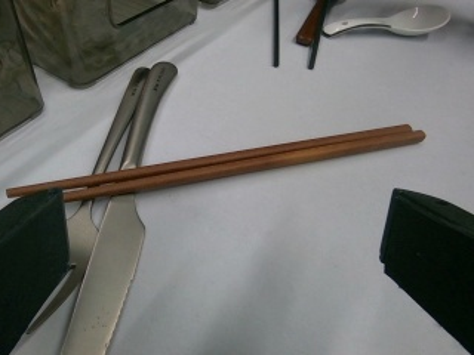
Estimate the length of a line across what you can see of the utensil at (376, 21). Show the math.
True size ≈ 10.8 cm
Edges: (338, 22), (447, 20)
Apparent size = √((447 − 338)² + (22 − 20)²) = 109 px
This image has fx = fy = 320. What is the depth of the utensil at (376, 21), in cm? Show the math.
Depth = focal length × true size ÷ apparent size = 320 × 10.8 ÷ 109 = 31.7 cm
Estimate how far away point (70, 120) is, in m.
0.201
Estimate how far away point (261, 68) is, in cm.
26.1
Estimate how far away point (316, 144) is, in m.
0.198
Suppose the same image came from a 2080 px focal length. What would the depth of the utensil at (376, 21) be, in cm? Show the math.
Depth = focal length × true size ÷ apparent size = 2080 × 10.8 ÷ 109 = 206.1 cm
